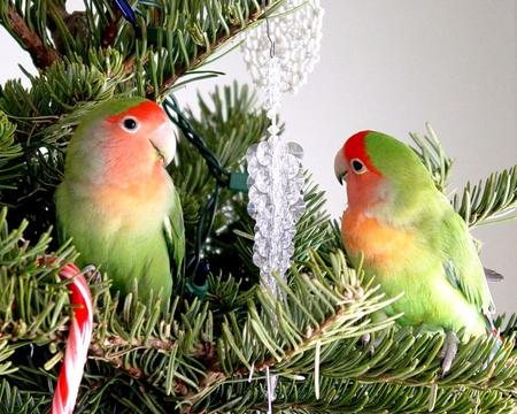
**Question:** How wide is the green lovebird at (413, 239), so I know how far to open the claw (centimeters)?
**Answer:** The width of the green lovebird at (413, 239) is 5.6 centimeters.

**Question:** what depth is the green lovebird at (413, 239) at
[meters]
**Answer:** Relative to the camera, the green lovebird at (413, 239) sits at a depth of 0.624 meters.

